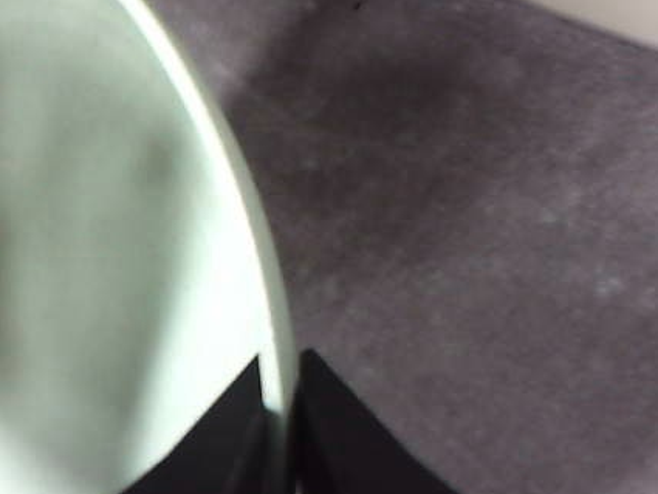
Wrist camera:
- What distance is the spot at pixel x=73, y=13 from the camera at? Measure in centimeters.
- 13.4 cm
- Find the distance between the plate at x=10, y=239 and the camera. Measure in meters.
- 0.163 m
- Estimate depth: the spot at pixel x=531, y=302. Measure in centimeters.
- 22.9 cm
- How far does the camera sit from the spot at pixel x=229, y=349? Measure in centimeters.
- 12.8 cm
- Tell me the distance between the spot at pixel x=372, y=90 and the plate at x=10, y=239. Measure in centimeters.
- 14.8 cm
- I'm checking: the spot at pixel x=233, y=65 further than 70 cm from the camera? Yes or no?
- No
